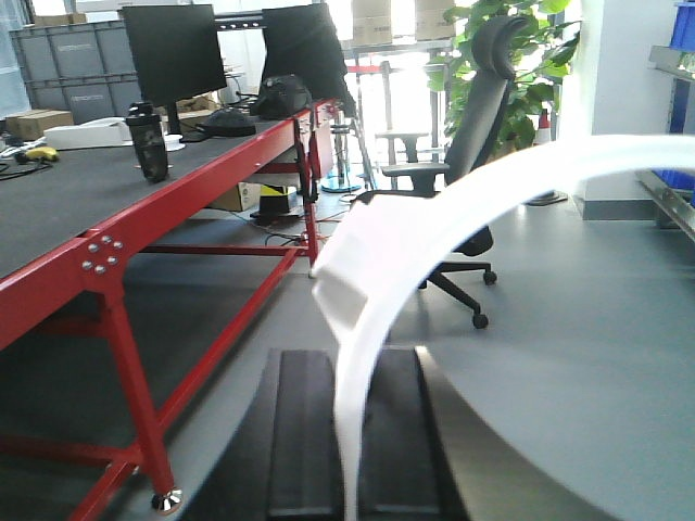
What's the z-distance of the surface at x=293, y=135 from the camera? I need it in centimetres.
225.5 cm
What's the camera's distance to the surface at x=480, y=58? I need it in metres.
1.944 m
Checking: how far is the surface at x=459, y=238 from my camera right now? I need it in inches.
3.5 in
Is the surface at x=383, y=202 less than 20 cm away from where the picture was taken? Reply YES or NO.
YES
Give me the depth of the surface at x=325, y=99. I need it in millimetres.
2700 mm
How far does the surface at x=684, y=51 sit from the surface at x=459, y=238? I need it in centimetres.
244.4 cm
